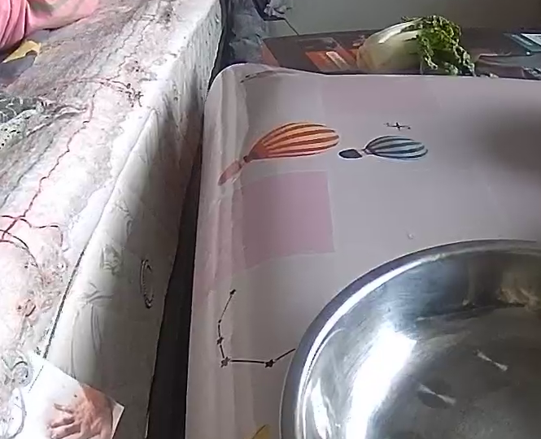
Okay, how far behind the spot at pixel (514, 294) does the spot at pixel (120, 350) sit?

approximately 7.2 inches

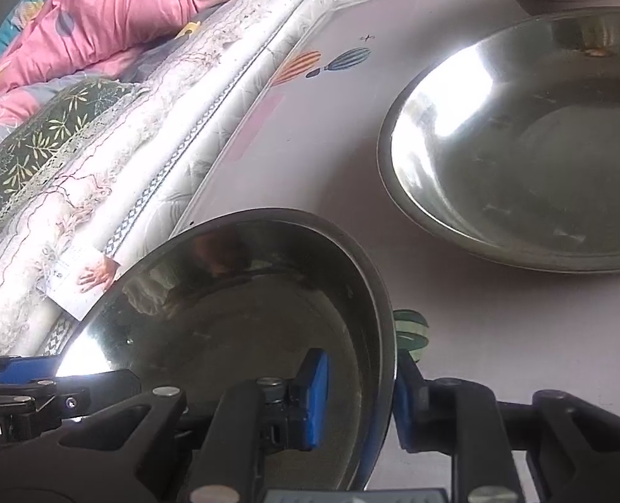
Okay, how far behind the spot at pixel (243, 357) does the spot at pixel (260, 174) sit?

approximately 6.3 inches

